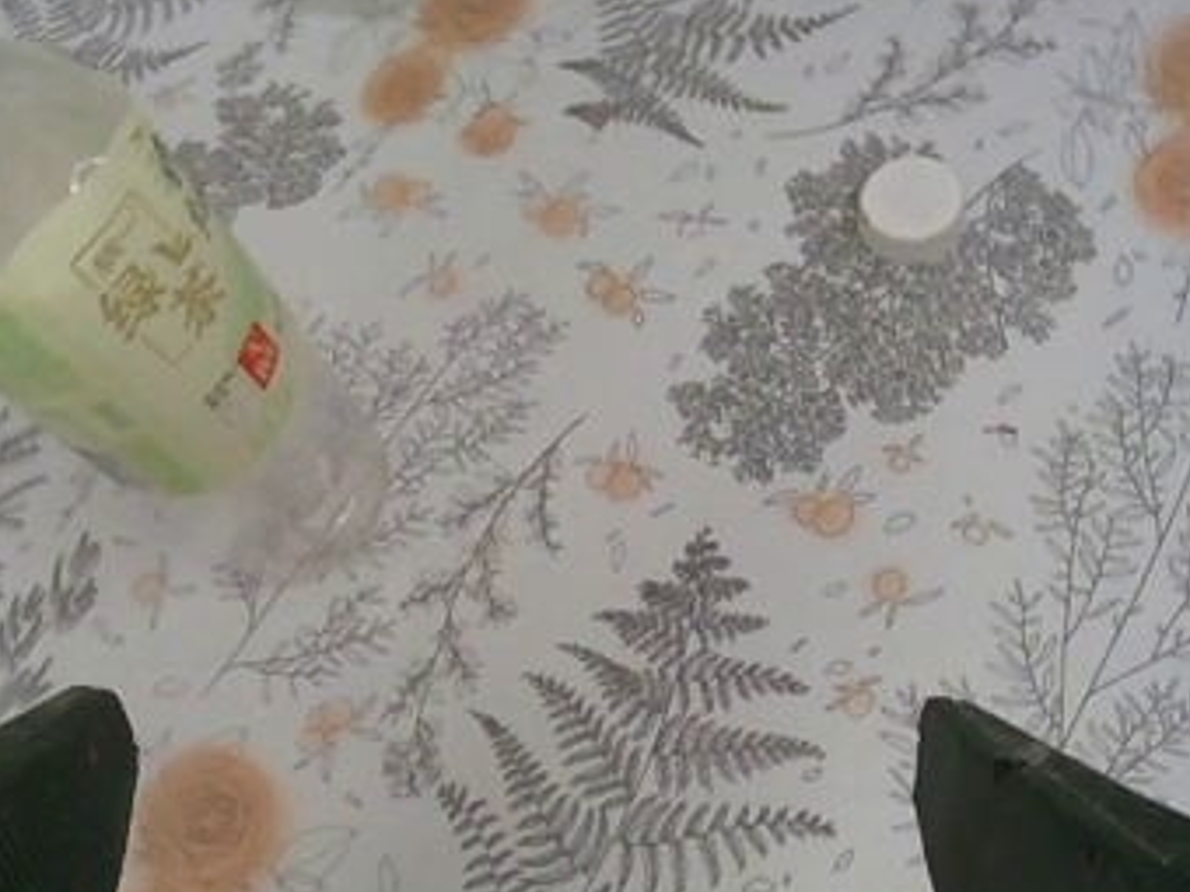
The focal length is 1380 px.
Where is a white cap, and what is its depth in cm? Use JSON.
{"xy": [911, 197], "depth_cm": 39.5}
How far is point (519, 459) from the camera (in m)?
0.408
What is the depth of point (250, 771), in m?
0.394
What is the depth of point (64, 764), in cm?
12.8
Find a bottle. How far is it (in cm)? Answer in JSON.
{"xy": [33, 229], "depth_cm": 25.8}
